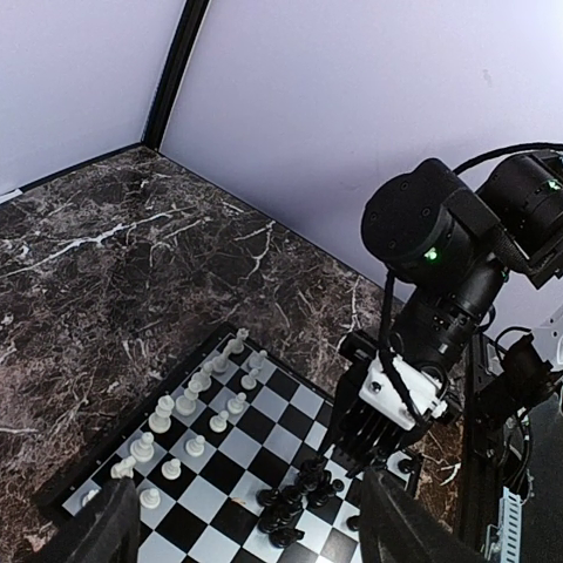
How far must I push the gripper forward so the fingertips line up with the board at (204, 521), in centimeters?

11.8 centimeters

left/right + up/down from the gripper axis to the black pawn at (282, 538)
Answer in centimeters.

3.2 centimeters to the right / 22.0 centimeters down

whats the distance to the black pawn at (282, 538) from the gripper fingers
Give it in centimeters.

24.9 centimeters

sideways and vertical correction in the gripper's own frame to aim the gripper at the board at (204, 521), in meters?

0.031 meters to the left / 0.199 meters down

